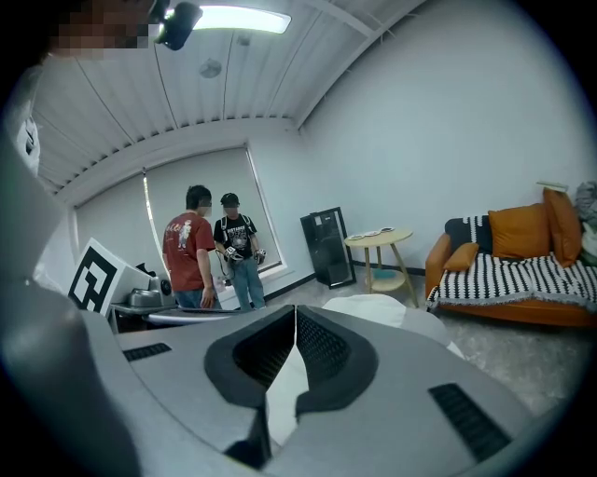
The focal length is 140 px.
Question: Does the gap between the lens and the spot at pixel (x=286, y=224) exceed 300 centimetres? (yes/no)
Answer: No.

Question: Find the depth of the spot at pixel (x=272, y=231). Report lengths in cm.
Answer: 227.5 centimetres.

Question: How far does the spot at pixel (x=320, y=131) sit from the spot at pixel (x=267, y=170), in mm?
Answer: 1125 millimetres.

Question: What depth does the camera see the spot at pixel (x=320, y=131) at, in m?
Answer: 2.036 metres.

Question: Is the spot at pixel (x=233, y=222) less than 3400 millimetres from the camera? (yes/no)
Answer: Yes.

